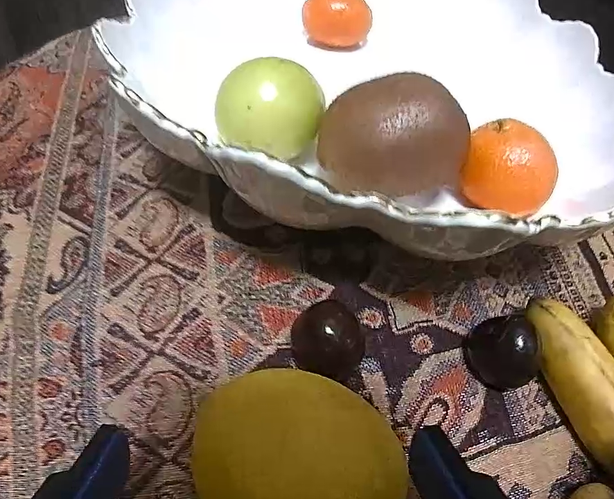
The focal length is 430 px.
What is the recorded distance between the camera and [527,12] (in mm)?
241

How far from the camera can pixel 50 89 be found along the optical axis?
25.2 centimetres

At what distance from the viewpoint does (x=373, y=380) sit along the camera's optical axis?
14.9 centimetres

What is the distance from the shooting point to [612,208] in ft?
0.387

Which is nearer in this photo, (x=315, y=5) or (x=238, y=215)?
(x=238, y=215)

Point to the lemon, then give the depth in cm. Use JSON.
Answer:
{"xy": [299, 473], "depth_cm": 8.6}

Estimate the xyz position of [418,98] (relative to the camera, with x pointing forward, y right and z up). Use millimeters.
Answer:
(156, 44, 60)

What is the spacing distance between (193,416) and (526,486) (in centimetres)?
12.8

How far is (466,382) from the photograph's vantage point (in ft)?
0.495

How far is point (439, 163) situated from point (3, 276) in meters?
0.197

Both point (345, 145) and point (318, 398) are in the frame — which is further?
point (345, 145)

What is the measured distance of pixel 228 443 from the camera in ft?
0.305

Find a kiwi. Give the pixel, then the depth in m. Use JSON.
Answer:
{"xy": [394, 134], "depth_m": 0.154}

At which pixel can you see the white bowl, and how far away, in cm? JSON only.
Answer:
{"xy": [171, 6], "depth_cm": 21.5}

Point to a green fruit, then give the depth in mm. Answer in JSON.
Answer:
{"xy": [268, 107], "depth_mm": 166}

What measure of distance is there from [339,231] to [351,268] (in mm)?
19

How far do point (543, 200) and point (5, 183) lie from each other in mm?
274

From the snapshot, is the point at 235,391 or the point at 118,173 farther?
the point at 118,173

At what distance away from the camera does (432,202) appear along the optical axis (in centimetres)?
19.0

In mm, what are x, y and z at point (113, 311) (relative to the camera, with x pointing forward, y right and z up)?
(158, -77, -23)

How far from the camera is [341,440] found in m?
0.092
